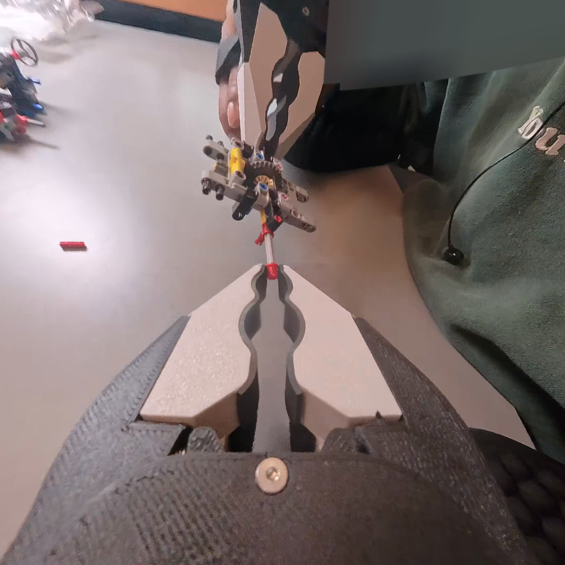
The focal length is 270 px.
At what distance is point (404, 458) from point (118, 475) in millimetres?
59

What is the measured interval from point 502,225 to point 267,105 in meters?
0.193

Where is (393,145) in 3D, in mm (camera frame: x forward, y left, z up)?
(365, -145, 180)

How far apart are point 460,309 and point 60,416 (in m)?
0.273

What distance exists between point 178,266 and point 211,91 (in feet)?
1.100

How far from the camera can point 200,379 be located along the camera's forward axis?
71mm

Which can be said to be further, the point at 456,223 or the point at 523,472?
the point at 456,223

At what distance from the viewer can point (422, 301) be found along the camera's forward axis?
0.235m

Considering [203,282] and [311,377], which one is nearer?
[311,377]

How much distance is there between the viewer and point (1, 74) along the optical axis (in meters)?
0.256

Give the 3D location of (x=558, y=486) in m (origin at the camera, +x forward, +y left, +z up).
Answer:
(0.145, -0.148, -0.110)

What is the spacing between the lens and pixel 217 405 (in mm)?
65

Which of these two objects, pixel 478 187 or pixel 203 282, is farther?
pixel 478 187

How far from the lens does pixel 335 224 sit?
0.273 m

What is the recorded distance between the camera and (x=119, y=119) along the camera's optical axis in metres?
0.314

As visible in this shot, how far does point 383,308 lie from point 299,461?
0.614 ft

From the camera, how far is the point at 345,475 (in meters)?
0.049

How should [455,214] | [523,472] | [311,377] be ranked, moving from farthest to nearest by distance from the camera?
1. [455,214]
2. [523,472]
3. [311,377]

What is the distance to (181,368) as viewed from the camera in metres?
0.074

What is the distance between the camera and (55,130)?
27.9 centimetres

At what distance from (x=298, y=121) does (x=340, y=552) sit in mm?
236

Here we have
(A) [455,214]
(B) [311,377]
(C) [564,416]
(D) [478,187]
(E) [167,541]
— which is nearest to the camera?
(E) [167,541]

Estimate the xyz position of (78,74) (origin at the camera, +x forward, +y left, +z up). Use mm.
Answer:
(360, 276, 278)
